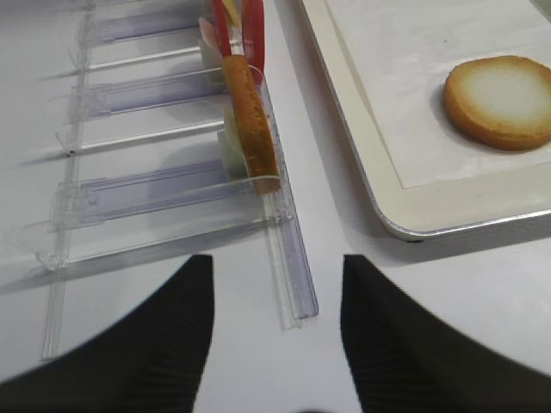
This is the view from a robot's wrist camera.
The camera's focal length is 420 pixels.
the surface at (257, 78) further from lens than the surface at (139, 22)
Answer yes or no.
no
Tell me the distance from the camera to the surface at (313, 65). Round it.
~0.41 m
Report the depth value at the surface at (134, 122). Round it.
~0.38 m
